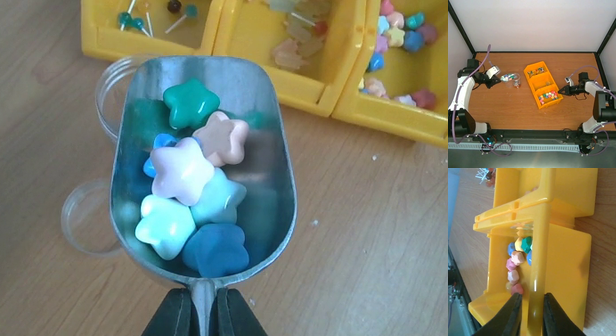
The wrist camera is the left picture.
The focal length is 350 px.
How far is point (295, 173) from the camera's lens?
13.11 inches

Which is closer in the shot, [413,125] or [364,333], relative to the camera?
[364,333]

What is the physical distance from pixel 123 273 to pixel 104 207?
60 mm

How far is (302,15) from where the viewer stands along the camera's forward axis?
0.402 meters

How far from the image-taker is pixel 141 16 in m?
0.375

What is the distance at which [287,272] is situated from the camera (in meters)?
0.297

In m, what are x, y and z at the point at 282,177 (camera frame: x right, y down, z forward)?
(0.019, 0.003, 0.116)

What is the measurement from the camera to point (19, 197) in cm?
29.0

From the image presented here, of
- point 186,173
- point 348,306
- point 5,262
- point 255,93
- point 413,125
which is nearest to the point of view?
point 186,173

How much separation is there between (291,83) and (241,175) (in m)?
0.210

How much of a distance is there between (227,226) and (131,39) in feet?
0.836

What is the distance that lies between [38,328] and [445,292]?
0.341 m

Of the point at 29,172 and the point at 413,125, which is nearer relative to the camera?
the point at 29,172

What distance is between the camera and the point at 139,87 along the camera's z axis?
137mm

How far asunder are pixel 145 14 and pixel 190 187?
320mm

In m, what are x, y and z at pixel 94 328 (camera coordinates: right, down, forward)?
(-0.101, 0.125, 0.260)

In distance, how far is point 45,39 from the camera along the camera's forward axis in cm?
35.4

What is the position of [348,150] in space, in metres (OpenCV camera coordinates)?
(0.122, -0.017, 0.351)

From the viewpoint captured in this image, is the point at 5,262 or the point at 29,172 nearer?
the point at 5,262

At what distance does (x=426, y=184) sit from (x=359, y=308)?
0.143m

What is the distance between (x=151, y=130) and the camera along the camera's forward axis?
139mm

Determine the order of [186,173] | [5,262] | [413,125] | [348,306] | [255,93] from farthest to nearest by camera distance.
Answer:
1. [413,125]
2. [348,306]
3. [5,262]
4. [255,93]
5. [186,173]

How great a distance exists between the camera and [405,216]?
33.2cm
